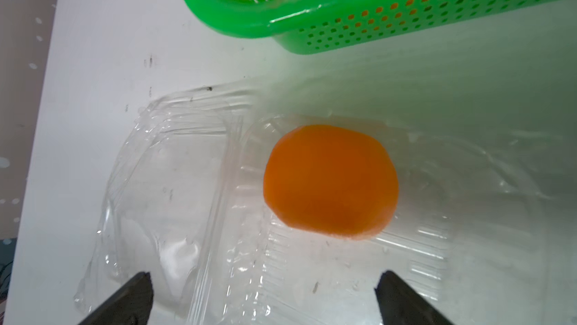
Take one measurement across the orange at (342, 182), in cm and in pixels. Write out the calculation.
Real span ≈ 7.1 cm
Opposite edges: (266, 167), (397, 194)
Apparent span = √((397 − 266)² + (194 − 167)²) = 134 px
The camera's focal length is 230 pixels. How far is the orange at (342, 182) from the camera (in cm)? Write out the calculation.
Distance from the camera = focal length × real span ÷ apparent span = 230 × 7.1 ÷ 134 = 12.2 cm
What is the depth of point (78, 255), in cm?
28.0
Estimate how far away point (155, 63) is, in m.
0.27
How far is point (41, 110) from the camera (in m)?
0.36
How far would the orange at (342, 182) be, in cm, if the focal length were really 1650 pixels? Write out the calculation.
Distance from the camera = focal length × real span ÷ apparent span = 1650 × 7.1 ÷ 134 = 87.4 cm
